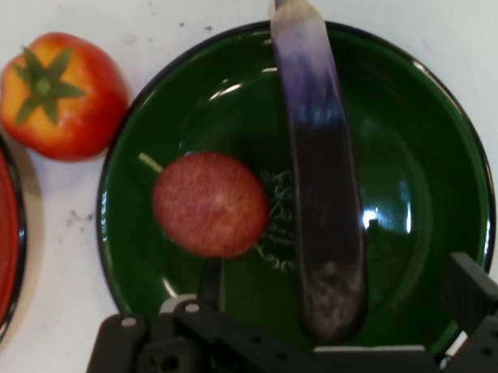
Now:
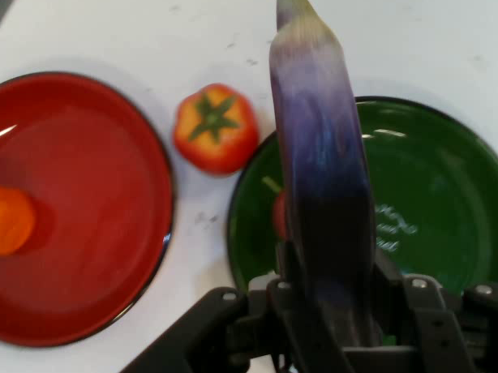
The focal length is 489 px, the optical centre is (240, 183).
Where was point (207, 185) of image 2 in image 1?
[75, 172]
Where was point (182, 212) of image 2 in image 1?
[49, 212]
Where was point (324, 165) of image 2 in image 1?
moved
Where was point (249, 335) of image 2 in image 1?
moved
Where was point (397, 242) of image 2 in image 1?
hidden
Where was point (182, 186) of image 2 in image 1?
[44, 177]
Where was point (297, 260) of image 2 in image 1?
moved
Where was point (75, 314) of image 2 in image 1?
out of view
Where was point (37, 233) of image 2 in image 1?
out of view
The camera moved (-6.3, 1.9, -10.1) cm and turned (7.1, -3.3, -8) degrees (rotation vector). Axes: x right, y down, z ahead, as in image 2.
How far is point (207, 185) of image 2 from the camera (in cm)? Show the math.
In image 1: (75, 172)
Lens distortion: small
Without the rotation = (75, 172) rotated by (-7.1, 3.3, 8) degrees = (104, 212)
Parallax in x = 104 - 207 = -103 px
Pixels from centre = 104 - 240 = -136 px
Depth = (focal length * move right - pixels from centre * move ahead) / parallax = (489 * (-6.3) - (-136) * (-10.1)) / (-103) = (-3080.7 - 1373.6) / (-103) = -4454.3 / (-103) = 43.2 cm
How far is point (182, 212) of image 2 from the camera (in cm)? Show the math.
In image 1: (49, 212)
Lens distortion: small
Without the rotation = (49, 212) rotated by (-7.1, 3.3, 8) degrees = (72, 247)
Parallax in x = 72 - 182 = -110 px
Pixels from centre = 72 - 240 = -168 px
Depth = (focal length * move right - pixels from centre * move ahead) / parallax = (489 * (-6.3) - (-168) * (-10.1)) / (-110) = (-3080.7 - 1696.8) / (-110) = -4777.5 / (-110) = 43.4 cm
